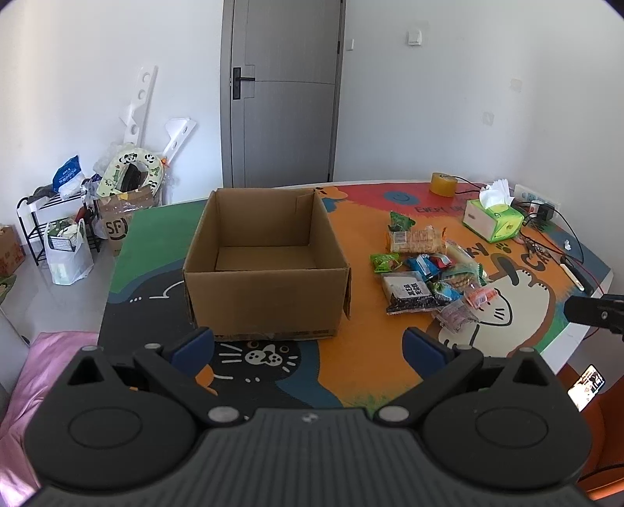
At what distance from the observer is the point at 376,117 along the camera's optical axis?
1.569 metres

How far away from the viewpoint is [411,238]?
43.9cm

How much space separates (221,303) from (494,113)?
1161 mm

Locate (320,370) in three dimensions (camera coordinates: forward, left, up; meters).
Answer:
(0.282, -0.012, -0.112)

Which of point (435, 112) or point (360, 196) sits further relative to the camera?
point (435, 112)

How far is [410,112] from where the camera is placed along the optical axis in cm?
129.4

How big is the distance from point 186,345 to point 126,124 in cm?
191.7

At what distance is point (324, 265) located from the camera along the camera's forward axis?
1.160 ft

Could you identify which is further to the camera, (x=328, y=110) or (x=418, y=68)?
(x=328, y=110)

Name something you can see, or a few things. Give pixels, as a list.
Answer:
- empty cardboard box [265,265]

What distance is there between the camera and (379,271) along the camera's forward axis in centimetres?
40.3

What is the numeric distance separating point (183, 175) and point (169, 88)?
24.61 inches

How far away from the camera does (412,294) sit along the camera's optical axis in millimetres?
339

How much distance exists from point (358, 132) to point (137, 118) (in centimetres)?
144.4

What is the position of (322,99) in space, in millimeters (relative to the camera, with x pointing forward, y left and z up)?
(1900, -98, 1186)

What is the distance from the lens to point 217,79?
1554mm

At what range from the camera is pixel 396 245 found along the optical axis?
0.446 m
